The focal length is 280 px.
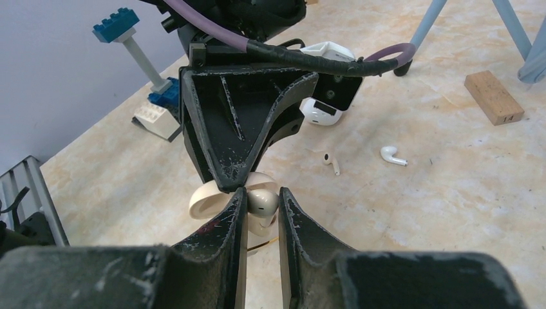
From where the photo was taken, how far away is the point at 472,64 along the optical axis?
1.198ft

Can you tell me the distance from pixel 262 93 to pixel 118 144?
42.0cm

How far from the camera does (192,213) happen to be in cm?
15.0

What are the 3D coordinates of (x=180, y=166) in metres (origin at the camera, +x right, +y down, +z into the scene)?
(-0.139, 0.015, 0.419)

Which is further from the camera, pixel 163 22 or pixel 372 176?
pixel 372 176

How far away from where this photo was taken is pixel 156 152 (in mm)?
460

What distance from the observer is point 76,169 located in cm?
50.1

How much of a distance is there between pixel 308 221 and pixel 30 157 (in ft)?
2.331

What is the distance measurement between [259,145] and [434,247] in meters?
0.194

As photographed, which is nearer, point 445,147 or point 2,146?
point 445,147

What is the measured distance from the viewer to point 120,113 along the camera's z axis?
1.903 ft

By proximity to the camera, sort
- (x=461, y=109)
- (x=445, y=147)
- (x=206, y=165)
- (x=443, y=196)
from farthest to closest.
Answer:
(x=461, y=109)
(x=445, y=147)
(x=443, y=196)
(x=206, y=165)

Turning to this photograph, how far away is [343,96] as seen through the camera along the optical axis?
0.252 m

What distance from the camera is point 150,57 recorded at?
660 mm

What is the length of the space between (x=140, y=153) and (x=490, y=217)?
481mm

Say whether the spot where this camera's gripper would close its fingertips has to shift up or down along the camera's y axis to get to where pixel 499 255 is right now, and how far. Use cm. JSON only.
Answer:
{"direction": "down", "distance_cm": 6.2}

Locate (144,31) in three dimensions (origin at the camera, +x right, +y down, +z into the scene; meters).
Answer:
(-0.293, -0.285, 0.629)

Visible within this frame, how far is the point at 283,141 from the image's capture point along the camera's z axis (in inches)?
15.12

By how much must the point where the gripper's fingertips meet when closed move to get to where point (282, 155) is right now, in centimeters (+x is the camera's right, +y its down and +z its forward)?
(1.6, -2.2, 22.0)

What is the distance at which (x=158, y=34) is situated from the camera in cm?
65.1

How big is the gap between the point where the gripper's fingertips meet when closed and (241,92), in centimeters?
7.7

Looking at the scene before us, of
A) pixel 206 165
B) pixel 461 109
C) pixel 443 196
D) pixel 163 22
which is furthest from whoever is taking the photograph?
pixel 461 109

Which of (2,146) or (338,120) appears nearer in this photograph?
(338,120)

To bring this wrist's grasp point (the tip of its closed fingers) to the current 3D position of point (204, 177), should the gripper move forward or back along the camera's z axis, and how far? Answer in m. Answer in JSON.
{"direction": "forward", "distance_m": 0.029}

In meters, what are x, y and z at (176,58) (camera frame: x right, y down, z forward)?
(-0.245, -0.246, 0.699)

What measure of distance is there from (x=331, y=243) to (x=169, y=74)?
2.084ft

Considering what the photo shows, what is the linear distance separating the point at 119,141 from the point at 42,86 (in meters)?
0.212
